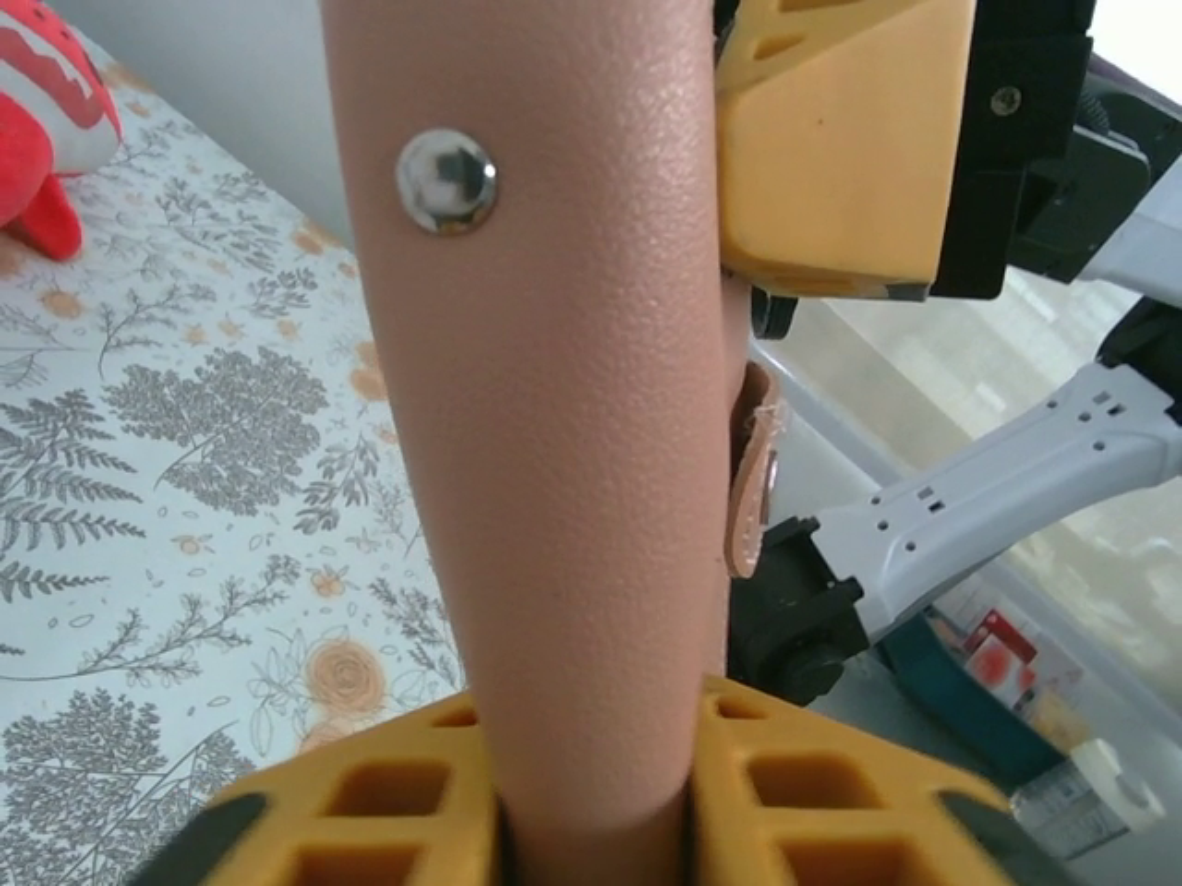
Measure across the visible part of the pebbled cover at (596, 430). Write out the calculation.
Physical span ≈ 2.6 cm
Endpoints: (404, 453), (731, 414)
Span in pixels = √((731 − 404)² + (453 − 414)²) = 329 px
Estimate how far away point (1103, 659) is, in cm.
85.4
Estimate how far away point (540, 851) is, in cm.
6.3
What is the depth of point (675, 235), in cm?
5.0
